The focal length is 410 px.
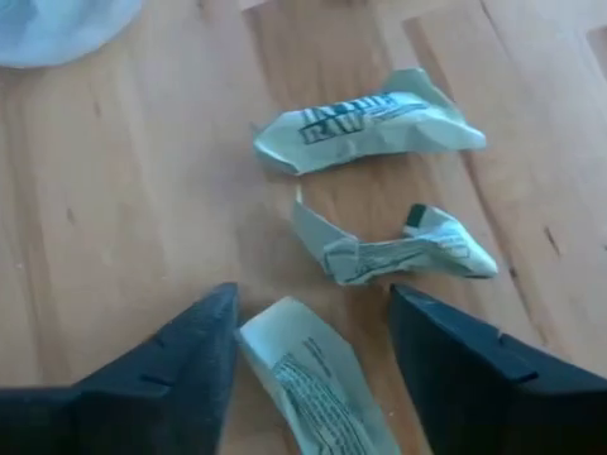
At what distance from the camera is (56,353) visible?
9.1cm

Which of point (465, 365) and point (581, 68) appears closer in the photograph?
point (465, 365)

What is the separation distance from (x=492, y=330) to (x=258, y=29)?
0.086m

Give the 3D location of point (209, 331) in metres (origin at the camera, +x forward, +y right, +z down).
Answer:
(0.077, -0.018, 0.020)

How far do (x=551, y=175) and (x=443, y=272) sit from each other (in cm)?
3.6

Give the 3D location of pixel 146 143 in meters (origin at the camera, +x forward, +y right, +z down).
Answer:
(0.098, -0.039, -0.021)

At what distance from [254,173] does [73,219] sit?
46 millimetres

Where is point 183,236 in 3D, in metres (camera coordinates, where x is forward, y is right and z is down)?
(0.097, -0.029, 0.002)

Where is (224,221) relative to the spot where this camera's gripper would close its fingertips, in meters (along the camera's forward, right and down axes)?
(-0.012, -0.024, -0.020)

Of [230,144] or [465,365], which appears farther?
[230,144]

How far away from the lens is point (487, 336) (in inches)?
2.99

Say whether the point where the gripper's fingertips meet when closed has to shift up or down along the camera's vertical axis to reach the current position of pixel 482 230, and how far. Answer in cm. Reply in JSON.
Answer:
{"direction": "up", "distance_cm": 1.8}

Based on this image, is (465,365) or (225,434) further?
(225,434)

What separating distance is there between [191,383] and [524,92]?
97 mm

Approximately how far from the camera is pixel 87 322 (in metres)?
0.092

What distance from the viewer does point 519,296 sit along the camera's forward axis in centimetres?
9.6

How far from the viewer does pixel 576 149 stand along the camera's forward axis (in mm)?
98

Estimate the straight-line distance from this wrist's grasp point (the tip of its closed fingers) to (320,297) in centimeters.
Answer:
1.3

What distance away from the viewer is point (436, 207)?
0.318 ft

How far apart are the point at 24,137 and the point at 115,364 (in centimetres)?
7.0

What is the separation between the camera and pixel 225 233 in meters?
0.097

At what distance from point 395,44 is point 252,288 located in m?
0.068

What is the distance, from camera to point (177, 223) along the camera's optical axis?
3.82 inches

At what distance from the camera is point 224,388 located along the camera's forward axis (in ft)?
0.292

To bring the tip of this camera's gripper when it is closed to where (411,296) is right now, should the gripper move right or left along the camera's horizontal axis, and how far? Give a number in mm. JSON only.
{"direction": "right", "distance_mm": 20}
